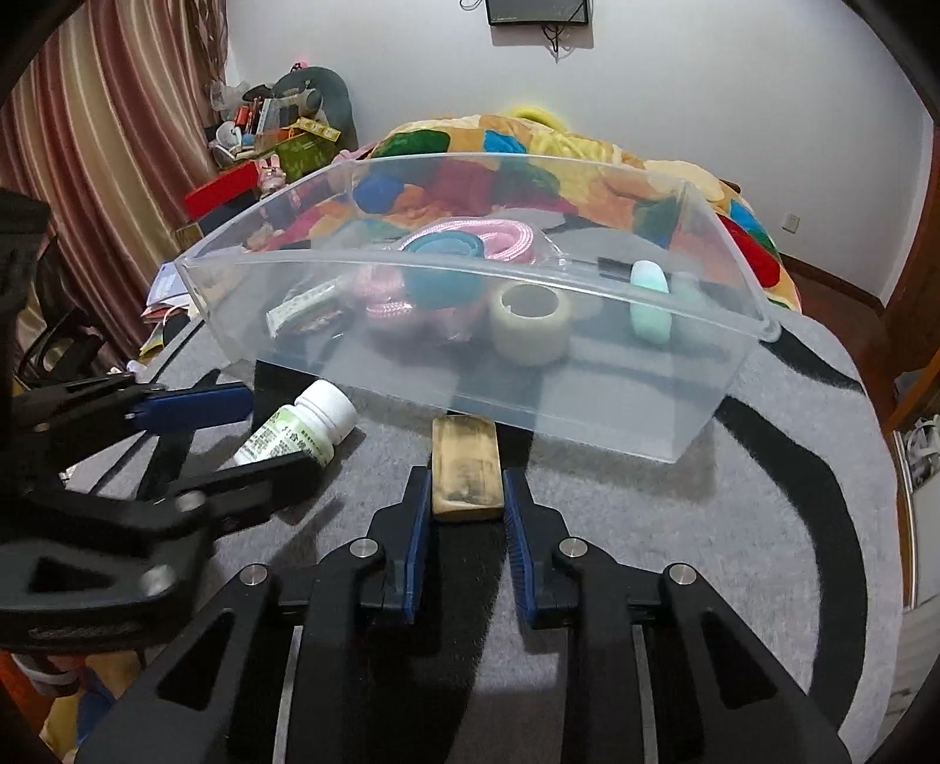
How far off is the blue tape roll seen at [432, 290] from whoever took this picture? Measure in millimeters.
104 millimeters

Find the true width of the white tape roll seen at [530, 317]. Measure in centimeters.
2.3 centimeters

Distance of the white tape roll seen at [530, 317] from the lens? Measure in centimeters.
10.0 centimeters

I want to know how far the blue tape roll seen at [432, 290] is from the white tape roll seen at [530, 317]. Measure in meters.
0.030 meters

